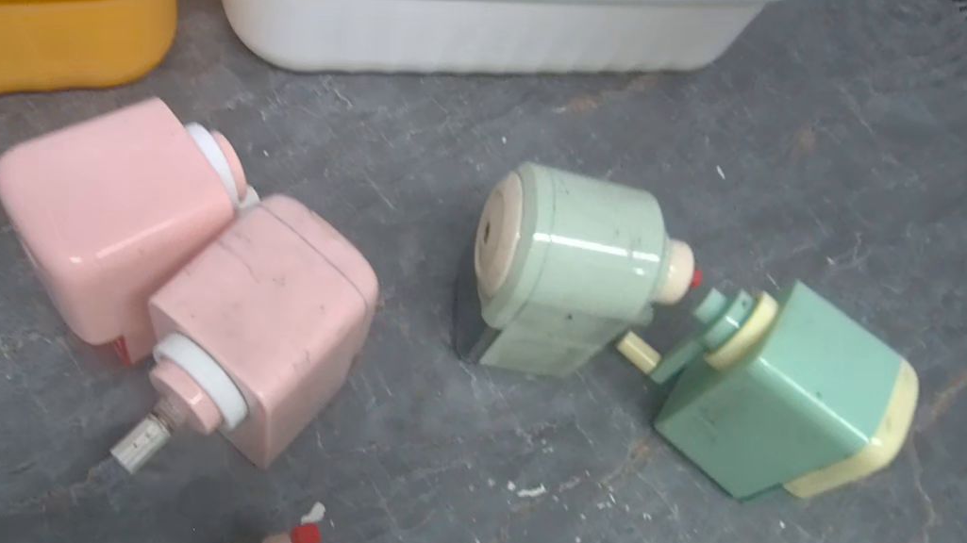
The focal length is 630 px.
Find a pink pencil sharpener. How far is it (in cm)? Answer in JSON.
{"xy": [265, 312], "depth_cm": 20.3}
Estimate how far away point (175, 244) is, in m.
0.216
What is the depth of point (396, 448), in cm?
28.0
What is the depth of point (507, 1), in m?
0.317
